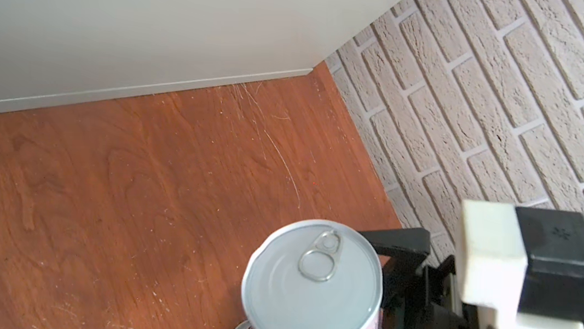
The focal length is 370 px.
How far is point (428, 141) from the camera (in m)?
0.709
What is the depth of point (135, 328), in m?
0.319
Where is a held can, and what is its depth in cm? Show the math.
Pixel: (312, 293)
Opposite edges: (243, 277), (380, 306)
Size in pixels = sqrt((380 - 243)**2 + (306 - 277)**2) = 140 px
Actual size ~ 7.3 cm
Distance = focal length * actual size / size in pixels = 370 * 7.3 / 140 = 19.3 cm
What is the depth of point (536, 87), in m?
0.591
